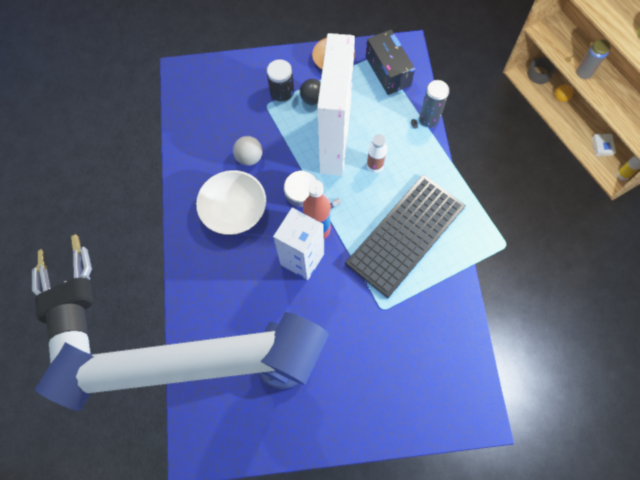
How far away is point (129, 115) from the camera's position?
2.411 metres

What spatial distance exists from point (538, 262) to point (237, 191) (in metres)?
1.286

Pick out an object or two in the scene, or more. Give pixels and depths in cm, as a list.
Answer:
- can (298, 187): 136.8 cm

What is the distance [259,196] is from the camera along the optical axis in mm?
1379

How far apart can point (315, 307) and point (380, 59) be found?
2.125 ft

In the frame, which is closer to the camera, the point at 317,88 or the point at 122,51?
the point at 317,88

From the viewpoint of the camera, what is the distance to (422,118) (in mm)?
1435

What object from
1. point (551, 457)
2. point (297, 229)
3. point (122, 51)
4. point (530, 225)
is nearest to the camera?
point (297, 229)

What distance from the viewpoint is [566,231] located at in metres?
2.193

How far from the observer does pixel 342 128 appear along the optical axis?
1.211 meters

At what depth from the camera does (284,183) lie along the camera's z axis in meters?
1.377

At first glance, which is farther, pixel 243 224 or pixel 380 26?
pixel 380 26

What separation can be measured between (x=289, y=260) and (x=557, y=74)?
69.36 inches

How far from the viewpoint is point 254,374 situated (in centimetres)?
125.3

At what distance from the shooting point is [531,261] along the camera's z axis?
7.064ft

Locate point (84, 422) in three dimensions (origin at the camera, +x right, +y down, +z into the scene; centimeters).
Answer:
(-81.5, 63.2, 197.7)

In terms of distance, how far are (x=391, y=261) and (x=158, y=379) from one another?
59.8 cm

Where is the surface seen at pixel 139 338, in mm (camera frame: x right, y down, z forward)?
(-656, 358, 2076)
